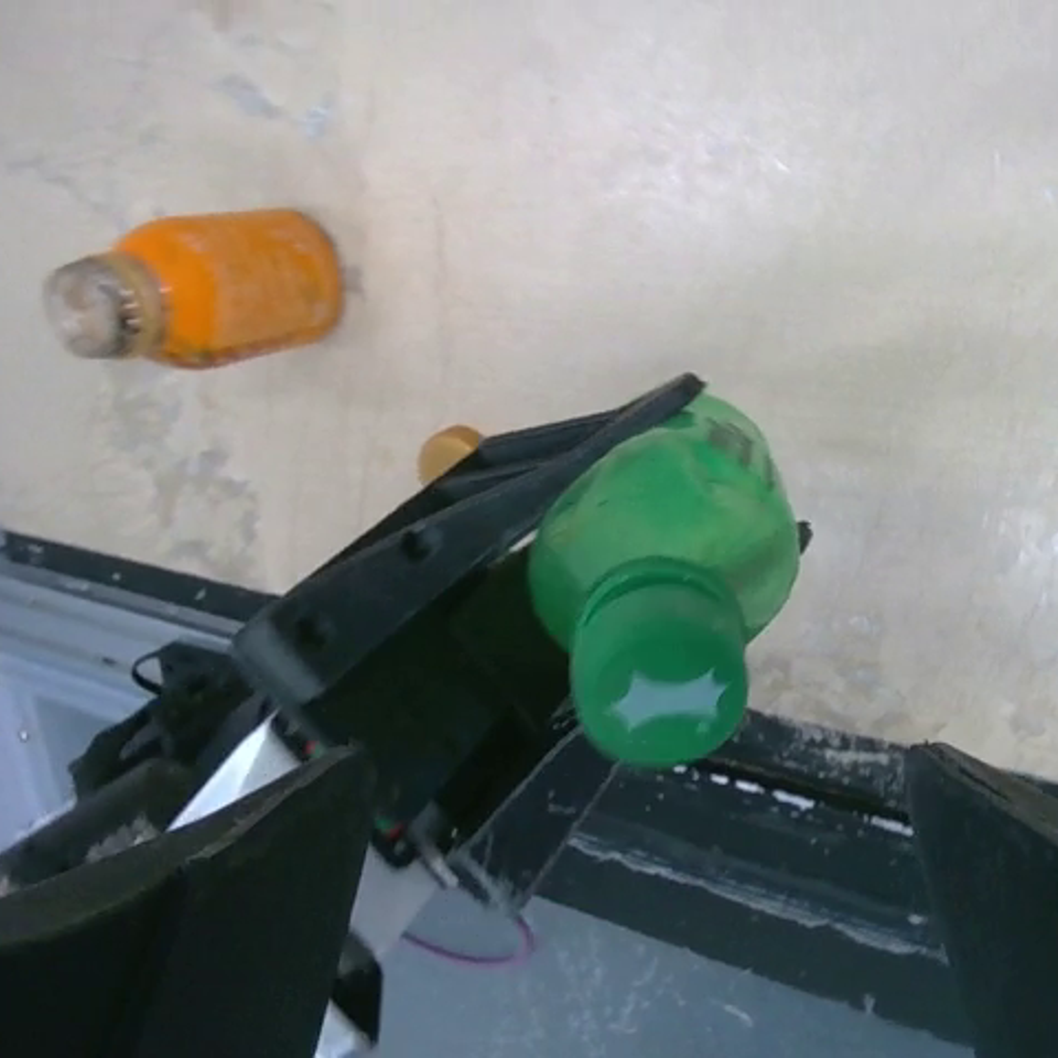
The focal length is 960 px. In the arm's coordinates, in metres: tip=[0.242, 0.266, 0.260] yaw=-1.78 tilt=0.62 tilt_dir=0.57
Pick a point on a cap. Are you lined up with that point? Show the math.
Cap: pixel (660, 640)
Where the gripper would land if lowered vertically: (935, 452)
Gap right in the image ≈ -0.003 m
Gap up in the image ≈ 0.016 m (as if seen from straight overhead; perspective puts the point's pixel below the landing spot)
Image right, in the arm's axes = (cos(yaw), sin(yaw)) = (cos(-1.78), sin(-1.78)) = (-0.208, -0.978)
Image up, in the arm's axes = (-sin(yaw), cos(yaw)) = (0.978, -0.208)
Move = gap right × image right + gap up × image up = -0.003 × (-0.208, -0.978) + 0.016 × (0.978, -0.208) = (0.016, 0.000) m
New position = tip + move = (0.242, 0.266) + (0.016, 0.000) = (0.258, 0.266) m
Distance to move = √(0.016² + 0.000²) = 0.016 m
Lined up (within 0.02 m)? 0.016 < 0.02, so yes
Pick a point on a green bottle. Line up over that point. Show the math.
Green bottle: pixel (666, 545)
Where the gripper would land if lowered vertically: (935, 452)
Gap right in the image ≈ -0.018 m
Gap up in the image ≈ 0.020 m (as if seen from straight overhead; perspective puts the point's pixel below the landing spot)
Image right, in the arm's axes = (cos(yaw), sin(yaw)) = (cos(-1.78), sin(-1.78)) = (-0.208, -0.978)
Image up, in the arm's axes = (-sin(yaw), cos(yaw)) = (0.978, -0.208)
Move = gap right × image right + gap up × image up = -0.018 × (-0.208, -0.978) + 0.020 × (0.978, -0.208) = (0.023, 0.013) m
New position = tip + move = (0.242, 0.266) + (0.023, 0.013) = (0.265, 0.279) m
Distance to move = √(0.023² + 0.013²) = 0.026 m
Lined up already (within 0.02 m)? 0.026 ≥ 0.02, so no
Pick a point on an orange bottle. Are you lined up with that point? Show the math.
Orange bottle: pixel (212, 292)
Where the gripper would land if lowered vertically: (935, 452)
Gap right in the image ≈ -0.272 m
Gap up in the image ≈ 0.057 m
Image right, in the arm's axes = (cos(yaw), sin(yaw)) = (cos(-1.78), sin(-1.78)) = (-0.208, -0.978)
Image up, in the arm's axes = (-sin(yaw), cos(yaw)) = (0.978, -0.208)
Move = gap right × image right + gap up × image up = -0.272 × (-0.208, -0.978) + 0.057 × (0.978, -0.208) = (0.112, 0.254) m
New position = tip + move = (0.242, 0.266) + (0.112, 0.254) = (0.354, 0.520) m
Distance to move = √(0.112² + 0.254²) = 0.278 m
Lined up (within 0.02 m)? 0.278 ≥ 0.02, so no
